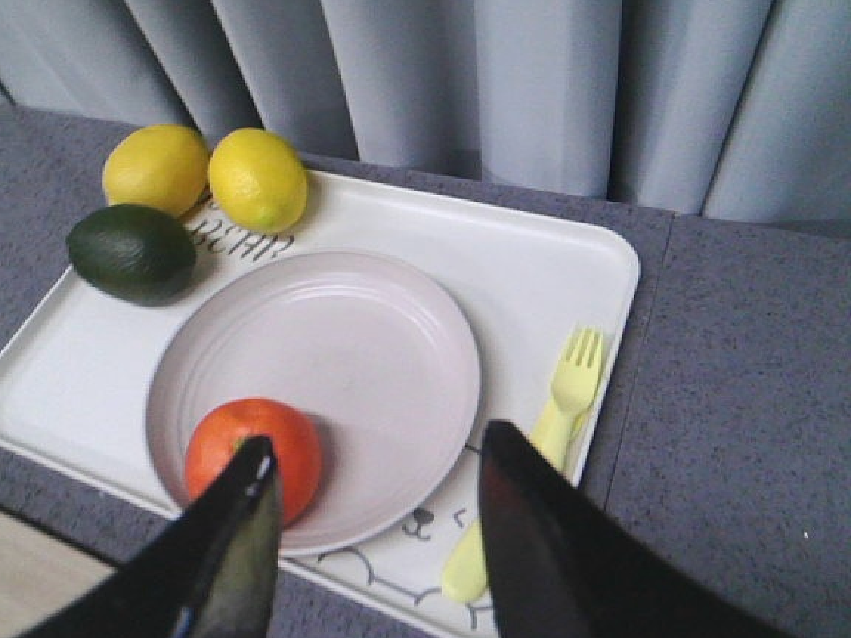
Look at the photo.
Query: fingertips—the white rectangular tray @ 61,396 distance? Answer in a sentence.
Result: I'd put it at 41.3 cm.
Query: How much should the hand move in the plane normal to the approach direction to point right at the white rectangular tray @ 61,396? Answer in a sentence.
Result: Go 20.7 cm to the left and 16.3 cm down.
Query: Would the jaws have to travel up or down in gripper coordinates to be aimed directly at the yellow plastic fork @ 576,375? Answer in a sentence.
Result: In the gripper frame, pointing straight at the yellow plastic fork @ 576,375 requires the gripper to move down.
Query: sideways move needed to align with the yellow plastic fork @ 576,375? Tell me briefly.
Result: About 10.8 cm to the right, I think.
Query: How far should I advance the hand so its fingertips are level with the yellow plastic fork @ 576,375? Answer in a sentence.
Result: The yellow plastic fork @ 576,375 is 26.4 cm ahead.
